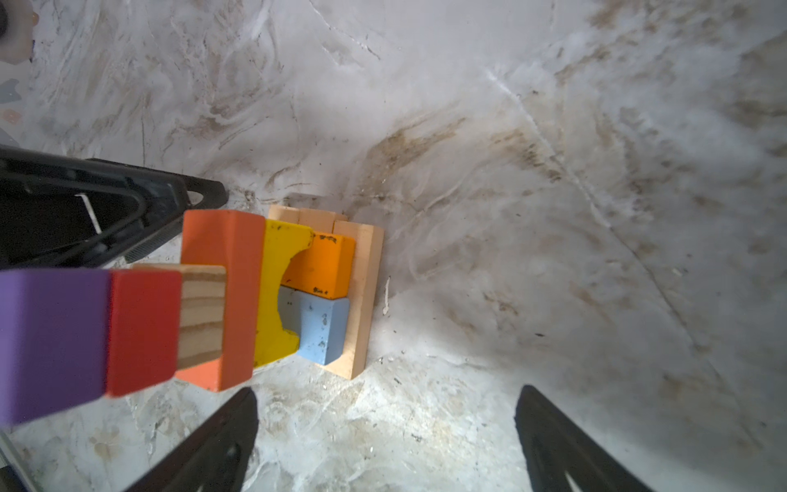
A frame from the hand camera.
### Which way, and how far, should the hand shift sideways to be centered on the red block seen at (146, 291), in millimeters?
That's 64 mm left.

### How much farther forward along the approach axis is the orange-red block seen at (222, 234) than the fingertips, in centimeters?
Something like 2.7 cm.

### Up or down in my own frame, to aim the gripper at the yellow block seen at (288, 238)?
Move the gripper up.

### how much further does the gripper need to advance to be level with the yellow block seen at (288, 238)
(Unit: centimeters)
Looks like 4.7 cm.

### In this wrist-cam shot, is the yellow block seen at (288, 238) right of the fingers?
no

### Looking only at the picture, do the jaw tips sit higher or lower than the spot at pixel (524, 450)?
In the picture, the jaw tips appear higher than the spot at pixel (524, 450).

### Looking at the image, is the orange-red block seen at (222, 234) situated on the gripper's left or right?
Left!

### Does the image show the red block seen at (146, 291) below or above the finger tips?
The red block seen at (146, 291) appears above the finger tips in the image.

